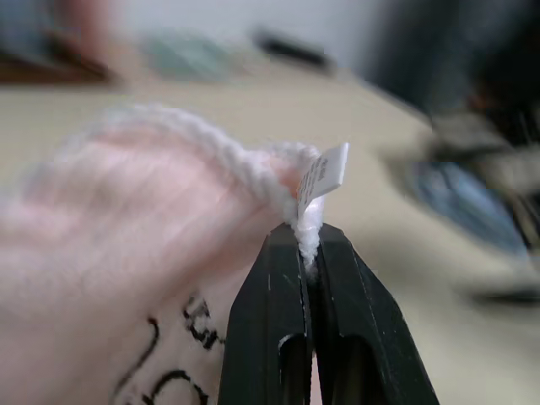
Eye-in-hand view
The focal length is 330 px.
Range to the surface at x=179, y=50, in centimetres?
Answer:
Estimated at 56.0 cm.
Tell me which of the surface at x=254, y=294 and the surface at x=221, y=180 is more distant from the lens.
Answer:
The surface at x=221, y=180 is the farther one.
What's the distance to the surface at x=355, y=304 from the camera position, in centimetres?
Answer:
About 6.4 cm from the camera.
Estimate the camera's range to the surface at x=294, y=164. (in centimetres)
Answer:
Around 10.5 cm.
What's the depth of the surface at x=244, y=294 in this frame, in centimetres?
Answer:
I'd say 6.6 cm.
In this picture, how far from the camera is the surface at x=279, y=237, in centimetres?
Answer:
It's roughly 7.9 cm from the lens.
